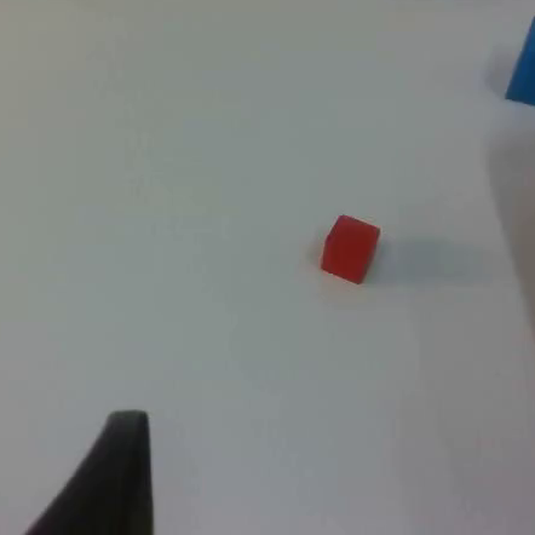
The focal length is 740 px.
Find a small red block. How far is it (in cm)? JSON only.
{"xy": [350, 243], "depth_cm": 48.1}
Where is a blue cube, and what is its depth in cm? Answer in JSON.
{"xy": [530, 84], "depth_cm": 59.5}
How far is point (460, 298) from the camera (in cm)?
48.9
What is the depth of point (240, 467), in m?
0.418
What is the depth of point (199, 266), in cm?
51.2
